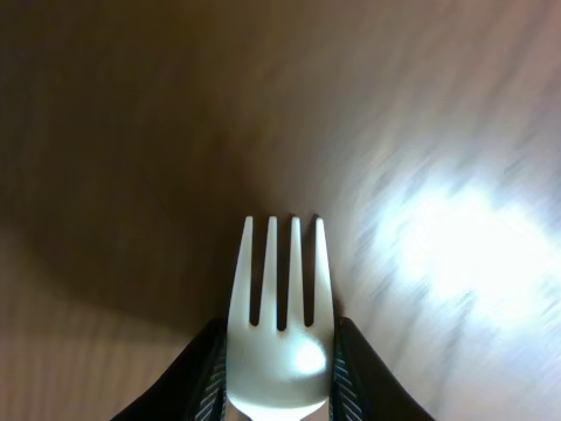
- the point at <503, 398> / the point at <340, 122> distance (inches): 3.6
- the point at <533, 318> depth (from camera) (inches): 3.8
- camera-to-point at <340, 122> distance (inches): 3.0
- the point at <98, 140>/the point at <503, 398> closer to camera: point at <98, 140>
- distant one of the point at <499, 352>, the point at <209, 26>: point at <499, 352>
